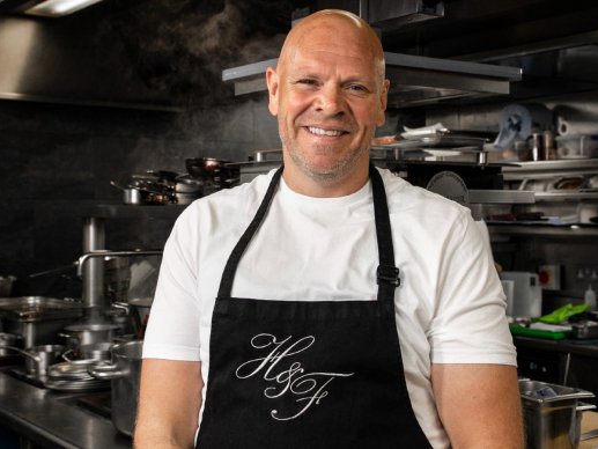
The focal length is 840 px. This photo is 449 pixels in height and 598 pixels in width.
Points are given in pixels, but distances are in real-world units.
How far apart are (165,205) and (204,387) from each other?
231cm

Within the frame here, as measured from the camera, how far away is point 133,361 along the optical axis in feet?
8.79

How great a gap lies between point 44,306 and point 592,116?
4255 millimetres

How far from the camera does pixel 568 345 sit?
4.82m

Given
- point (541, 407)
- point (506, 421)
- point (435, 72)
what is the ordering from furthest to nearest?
1. point (435, 72)
2. point (541, 407)
3. point (506, 421)

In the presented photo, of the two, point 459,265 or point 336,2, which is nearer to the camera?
point 459,265

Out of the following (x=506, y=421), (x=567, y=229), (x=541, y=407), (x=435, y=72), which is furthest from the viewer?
(x=567, y=229)

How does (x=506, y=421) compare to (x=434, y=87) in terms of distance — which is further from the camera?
(x=434, y=87)

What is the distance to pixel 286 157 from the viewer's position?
79.9 inches

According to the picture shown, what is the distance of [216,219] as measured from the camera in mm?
2010

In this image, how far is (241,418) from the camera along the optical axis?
1.82m

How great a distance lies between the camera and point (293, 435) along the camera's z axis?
178 cm

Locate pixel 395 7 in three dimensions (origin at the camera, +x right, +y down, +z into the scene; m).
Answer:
(0.32, -0.72, 2.80)

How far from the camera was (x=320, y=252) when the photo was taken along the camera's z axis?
6.29 ft

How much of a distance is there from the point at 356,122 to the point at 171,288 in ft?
1.87

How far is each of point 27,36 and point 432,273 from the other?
15.1 ft

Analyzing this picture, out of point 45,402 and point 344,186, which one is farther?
point 45,402

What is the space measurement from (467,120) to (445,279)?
5.76m

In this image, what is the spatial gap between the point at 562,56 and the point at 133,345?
12.5 feet

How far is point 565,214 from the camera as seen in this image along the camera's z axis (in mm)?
6461

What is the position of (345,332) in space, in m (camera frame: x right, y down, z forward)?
(0.10, 0.24, 1.83)

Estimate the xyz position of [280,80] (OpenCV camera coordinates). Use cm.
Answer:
(-4, -34, 196)

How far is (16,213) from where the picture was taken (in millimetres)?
5734
